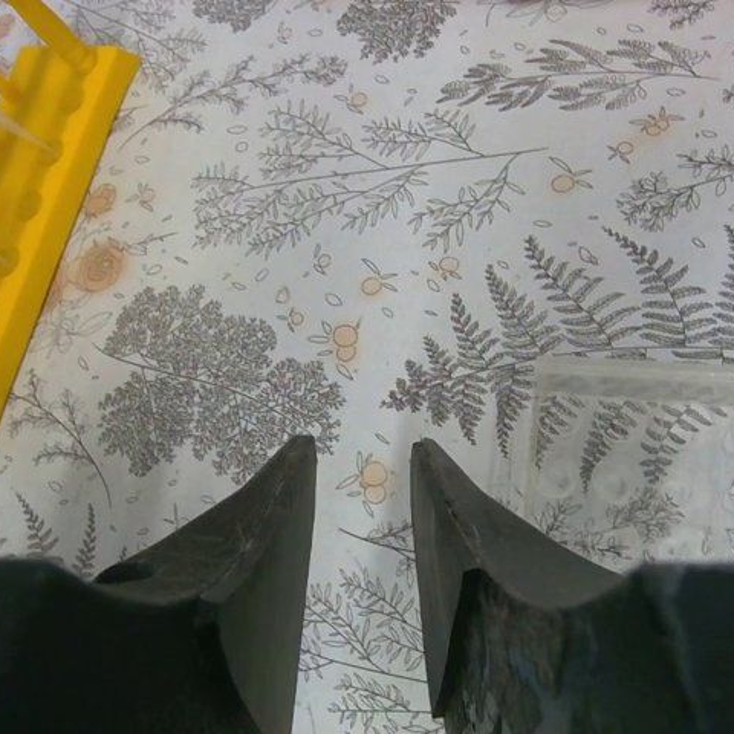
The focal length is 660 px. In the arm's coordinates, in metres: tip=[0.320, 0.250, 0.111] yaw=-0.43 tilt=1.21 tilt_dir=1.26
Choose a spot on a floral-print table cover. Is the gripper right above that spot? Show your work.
Floral-print table cover: at (428, 191)
Spot straight below the gripper: (458, 508)
Offset right in the image ≈ -0.006 m
Offset up in the image ≈ 0.135 m
Image right, in the arm's axes = (cos(yaw), sin(yaw)) = (cos(-0.43), sin(-0.43)) = (0.909, -0.417)
Image up, in the arm's axes = (-sin(yaw), cos(yaw)) = (0.417, 0.909)
Move = offset right · image right + offset up · image up = -0.006 · (0.909, -0.417) + 0.135 · (0.417, 0.909) = (0.051, 0.125) m
Goal = tip + move = (0.320, 0.250) + (0.051, 0.125) = (0.371, 0.375) m
Distance to move = √(0.051² + 0.125²) = 0.135 m
Lined up (within 0.02 m)? 0.135 ≥ 0.02, so no
